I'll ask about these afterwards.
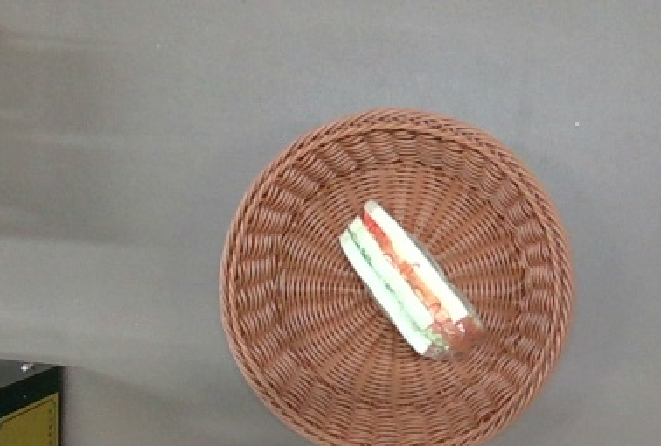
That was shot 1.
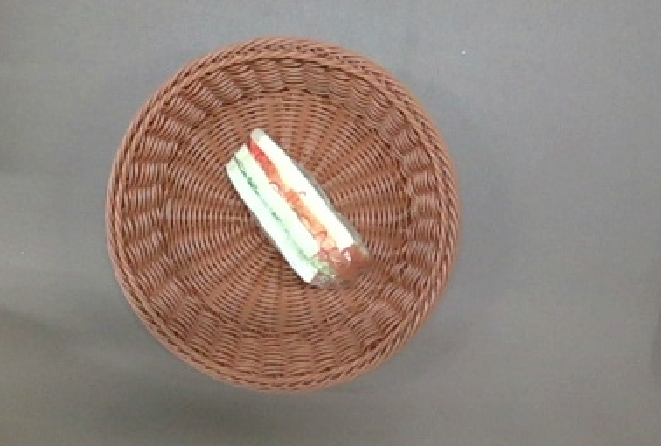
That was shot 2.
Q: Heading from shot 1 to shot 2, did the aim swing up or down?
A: Down
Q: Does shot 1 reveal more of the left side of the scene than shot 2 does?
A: Yes
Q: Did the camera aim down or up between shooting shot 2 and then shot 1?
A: Up
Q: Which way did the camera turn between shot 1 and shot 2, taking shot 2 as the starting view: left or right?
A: Left
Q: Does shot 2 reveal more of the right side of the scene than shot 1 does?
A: Yes
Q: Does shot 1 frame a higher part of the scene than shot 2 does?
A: Yes
